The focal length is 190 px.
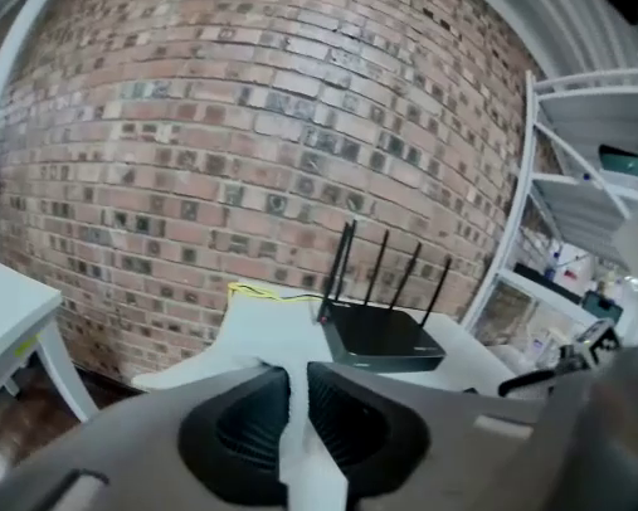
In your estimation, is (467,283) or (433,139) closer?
(433,139)

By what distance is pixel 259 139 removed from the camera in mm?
404

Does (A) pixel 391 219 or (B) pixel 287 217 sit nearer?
(B) pixel 287 217

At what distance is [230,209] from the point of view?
1.420ft

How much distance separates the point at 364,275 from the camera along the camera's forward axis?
1.857 feet

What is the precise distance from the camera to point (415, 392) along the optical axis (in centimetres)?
6.3

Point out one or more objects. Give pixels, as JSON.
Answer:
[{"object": "cloth", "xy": [308, 485]}]

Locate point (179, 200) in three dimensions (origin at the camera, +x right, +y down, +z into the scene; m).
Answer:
(-0.342, -0.143, 0.396)

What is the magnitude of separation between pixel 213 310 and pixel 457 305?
37.09 inches

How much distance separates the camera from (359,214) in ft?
1.670

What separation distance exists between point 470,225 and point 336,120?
1.912ft

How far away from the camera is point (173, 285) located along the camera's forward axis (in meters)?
0.444

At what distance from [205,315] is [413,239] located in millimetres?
675

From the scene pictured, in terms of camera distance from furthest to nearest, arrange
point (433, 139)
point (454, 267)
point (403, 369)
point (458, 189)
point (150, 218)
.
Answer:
point (454, 267)
point (458, 189)
point (433, 139)
point (150, 218)
point (403, 369)

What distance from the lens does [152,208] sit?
381mm

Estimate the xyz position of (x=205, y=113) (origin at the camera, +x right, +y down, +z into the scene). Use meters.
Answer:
(-0.260, -0.348, 0.356)

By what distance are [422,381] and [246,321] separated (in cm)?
35.4

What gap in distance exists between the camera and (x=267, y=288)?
471mm
